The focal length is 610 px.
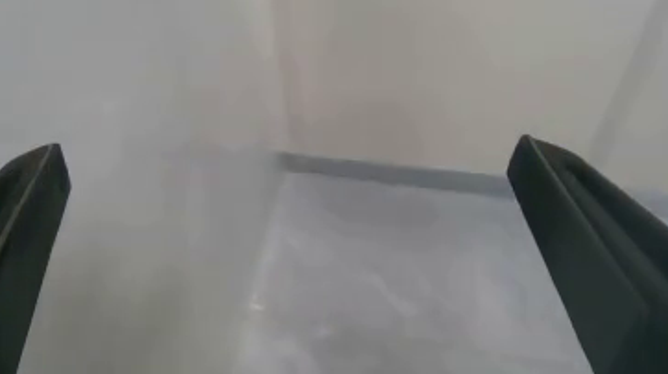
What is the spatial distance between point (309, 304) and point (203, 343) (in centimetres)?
22.0

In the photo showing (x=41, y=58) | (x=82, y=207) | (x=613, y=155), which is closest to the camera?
(x=41, y=58)

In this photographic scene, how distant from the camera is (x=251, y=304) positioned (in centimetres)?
88.0

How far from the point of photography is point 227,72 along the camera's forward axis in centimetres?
67.3

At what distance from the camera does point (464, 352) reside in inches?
33.43

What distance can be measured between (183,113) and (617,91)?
0.497 m

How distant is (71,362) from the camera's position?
417mm

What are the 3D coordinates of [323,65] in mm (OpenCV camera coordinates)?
(-17, -155, 768)

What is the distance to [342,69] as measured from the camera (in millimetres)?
768

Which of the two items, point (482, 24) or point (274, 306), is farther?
point (274, 306)

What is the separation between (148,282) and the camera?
20.98 inches

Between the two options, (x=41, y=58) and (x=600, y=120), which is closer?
(x=41, y=58)

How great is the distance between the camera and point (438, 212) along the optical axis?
972 mm

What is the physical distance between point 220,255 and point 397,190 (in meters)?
0.371

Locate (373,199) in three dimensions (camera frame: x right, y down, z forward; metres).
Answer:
(0.058, 0.021, 0.984)

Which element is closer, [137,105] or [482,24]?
[137,105]

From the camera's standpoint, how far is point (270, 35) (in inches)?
29.31

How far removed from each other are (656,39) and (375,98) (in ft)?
1.021

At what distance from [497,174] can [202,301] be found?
17.92 inches

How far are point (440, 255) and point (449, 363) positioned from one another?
166mm

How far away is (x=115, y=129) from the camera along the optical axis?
446 millimetres

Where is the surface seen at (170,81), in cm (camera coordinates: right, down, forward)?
(-15.2, -9.7, 53.6)

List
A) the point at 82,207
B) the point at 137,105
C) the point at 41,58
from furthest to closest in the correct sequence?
the point at 137,105 > the point at 82,207 > the point at 41,58
